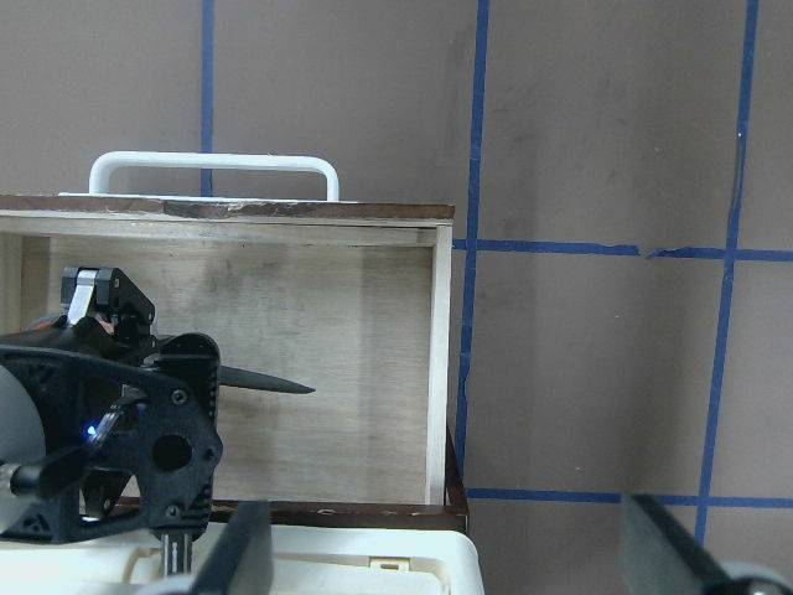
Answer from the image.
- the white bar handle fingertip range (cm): 33.8
